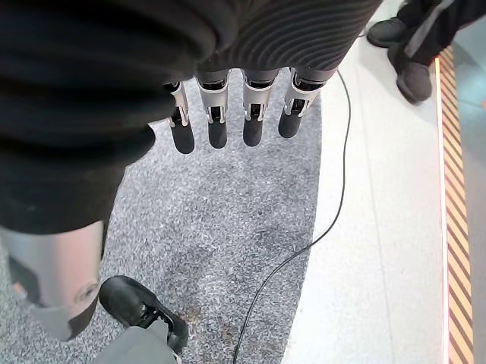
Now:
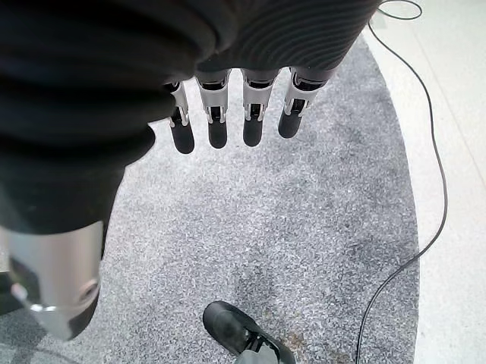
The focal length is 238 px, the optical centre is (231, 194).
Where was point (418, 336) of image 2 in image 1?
[297, 312]
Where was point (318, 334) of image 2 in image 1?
[214, 309]
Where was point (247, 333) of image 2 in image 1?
[144, 308]
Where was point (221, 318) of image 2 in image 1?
[119, 292]
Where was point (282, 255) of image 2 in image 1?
[196, 234]
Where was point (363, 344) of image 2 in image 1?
[251, 318]
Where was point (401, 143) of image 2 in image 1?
[319, 148]
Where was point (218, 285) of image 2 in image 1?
[123, 258]
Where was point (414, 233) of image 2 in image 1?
[311, 226]
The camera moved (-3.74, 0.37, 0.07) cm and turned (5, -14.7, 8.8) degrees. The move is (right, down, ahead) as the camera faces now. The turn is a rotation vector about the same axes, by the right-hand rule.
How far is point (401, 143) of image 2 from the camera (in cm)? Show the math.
Same point in image 1: (319, 148)
Lens distortion: small
Corrected for the turn = (319, 148) rotated by (-5, 14.7, -8.8) degrees = (387, 145)
Shift in x = 387 - 401 = -14 px
Pixels from centre = 387 - 231 = 156 px
Depth = (focal length × move right - pixels from centre × move ahead) / shift = (238 × (-3.74) - 156 × 0.07) / (-14) = (-890.12 - 10.92) / (-14) = -901.04 / (-14) = 64.4 cm
